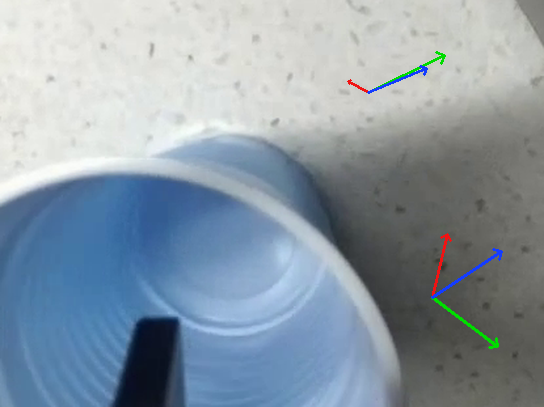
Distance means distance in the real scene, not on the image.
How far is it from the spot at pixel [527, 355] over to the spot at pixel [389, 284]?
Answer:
4.3 centimetres.
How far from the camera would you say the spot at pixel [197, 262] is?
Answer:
26.2 centimetres.
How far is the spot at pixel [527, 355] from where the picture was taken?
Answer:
26.7 centimetres.
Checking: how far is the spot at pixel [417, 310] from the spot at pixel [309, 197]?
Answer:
4.6 centimetres.
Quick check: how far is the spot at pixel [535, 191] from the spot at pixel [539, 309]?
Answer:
3.3 centimetres.
